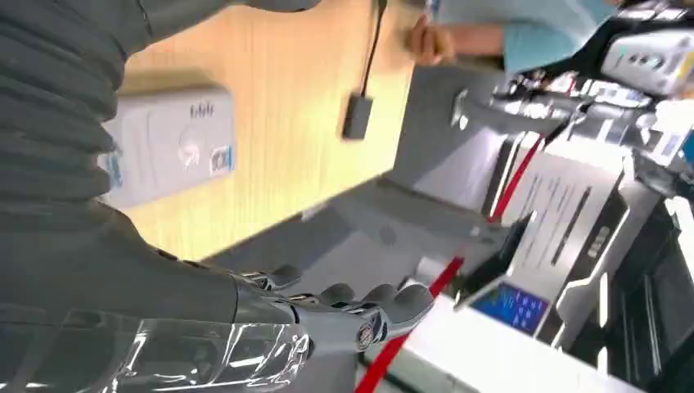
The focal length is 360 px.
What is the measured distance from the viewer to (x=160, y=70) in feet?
0.94

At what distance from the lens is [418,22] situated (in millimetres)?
587

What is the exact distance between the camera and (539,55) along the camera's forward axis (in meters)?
0.76

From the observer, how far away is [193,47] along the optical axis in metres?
0.30

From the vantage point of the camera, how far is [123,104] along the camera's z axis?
24.8 centimetres

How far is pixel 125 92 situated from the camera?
10.58 inches

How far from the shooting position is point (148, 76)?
0.918 feet

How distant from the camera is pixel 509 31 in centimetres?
72.9

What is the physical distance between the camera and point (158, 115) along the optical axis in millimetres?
267
